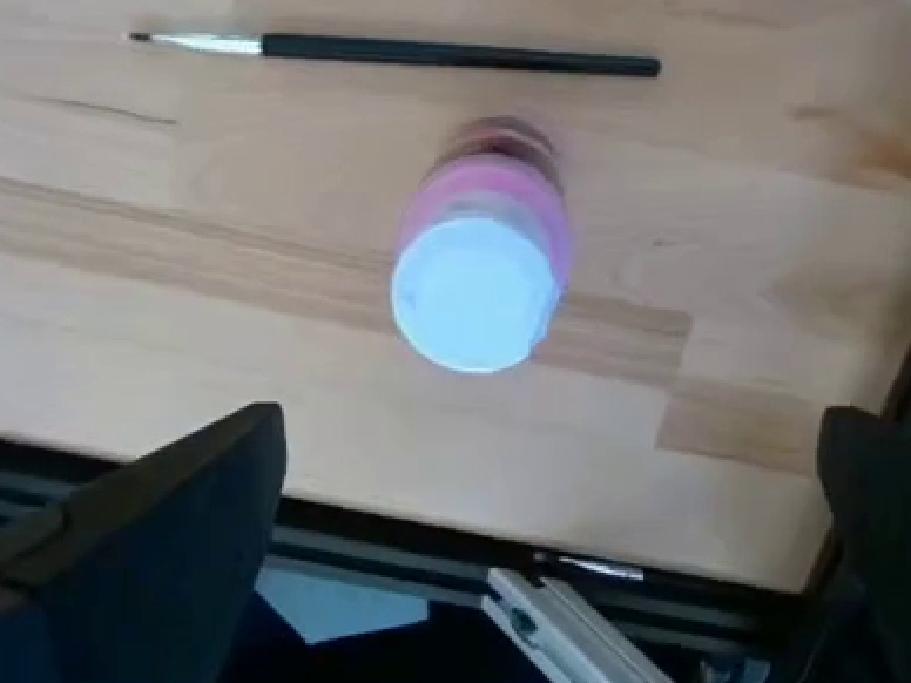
In a depth map coloured red for near and blue for far, would the thin brush at (423, 55) be bluer than the pink bottle at (475, 266)?
Answer:
yes
Would the thin brush at (423, 55) have a bigger row number than the pink bottle at (475, 266) in an image array where row 0 is the top?
Answer:
no
